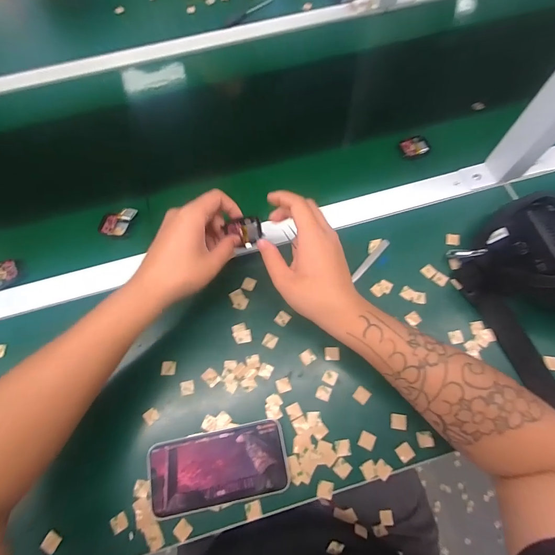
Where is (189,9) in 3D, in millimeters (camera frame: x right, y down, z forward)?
(-177, -538, 654)

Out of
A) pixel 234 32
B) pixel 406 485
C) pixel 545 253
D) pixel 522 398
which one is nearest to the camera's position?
pixel 522 398

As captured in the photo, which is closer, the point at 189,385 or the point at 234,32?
the point at 189,385

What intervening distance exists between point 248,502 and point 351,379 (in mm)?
171

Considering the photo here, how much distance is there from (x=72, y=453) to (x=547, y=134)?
2.212 feet

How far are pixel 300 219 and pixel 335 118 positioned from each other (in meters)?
0.909

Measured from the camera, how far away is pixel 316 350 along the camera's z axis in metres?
0.398

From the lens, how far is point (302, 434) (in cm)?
36.5

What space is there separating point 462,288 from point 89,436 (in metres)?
0.495

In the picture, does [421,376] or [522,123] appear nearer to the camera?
[421,376]

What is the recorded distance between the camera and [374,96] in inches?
32.03

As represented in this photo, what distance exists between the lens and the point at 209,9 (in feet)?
2.216

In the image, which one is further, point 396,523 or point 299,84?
point 299,84

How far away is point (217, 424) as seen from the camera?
0.372 meters

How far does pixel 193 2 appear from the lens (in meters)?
0.675

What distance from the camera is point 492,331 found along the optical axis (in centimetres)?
40.2

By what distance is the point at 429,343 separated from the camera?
31.8cm

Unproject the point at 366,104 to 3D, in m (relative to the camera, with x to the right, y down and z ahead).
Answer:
(0.227, -0.439, 0.828)

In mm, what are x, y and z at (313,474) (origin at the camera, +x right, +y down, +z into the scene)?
(39, 213, 353)

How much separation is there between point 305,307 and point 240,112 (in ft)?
3.312

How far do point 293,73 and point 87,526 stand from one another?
117.4 centimetres

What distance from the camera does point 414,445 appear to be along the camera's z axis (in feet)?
1.178

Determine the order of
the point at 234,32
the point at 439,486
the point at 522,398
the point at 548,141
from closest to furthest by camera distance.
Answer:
the point at 522,398 < the point at 548,141 < the point at 234,32 < the point at 439,486
